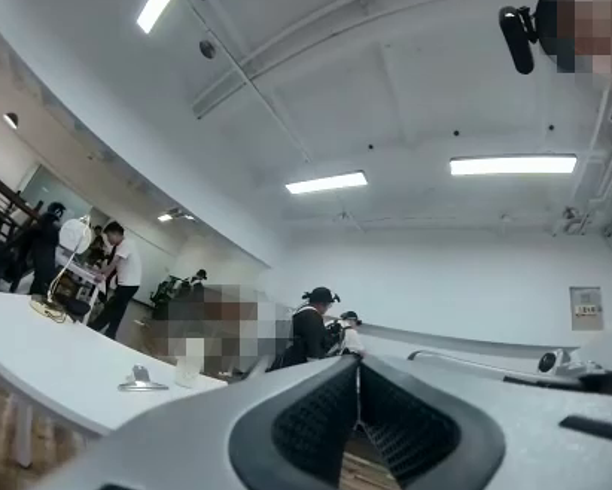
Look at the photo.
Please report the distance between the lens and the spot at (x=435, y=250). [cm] About 296.8 cm
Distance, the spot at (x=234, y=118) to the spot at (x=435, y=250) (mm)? About 3631 mm
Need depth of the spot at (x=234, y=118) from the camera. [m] About 3.176 m
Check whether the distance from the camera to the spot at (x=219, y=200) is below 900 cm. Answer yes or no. Yes
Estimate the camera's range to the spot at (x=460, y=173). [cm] About 175.6 cm
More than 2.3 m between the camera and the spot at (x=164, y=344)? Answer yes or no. Yes
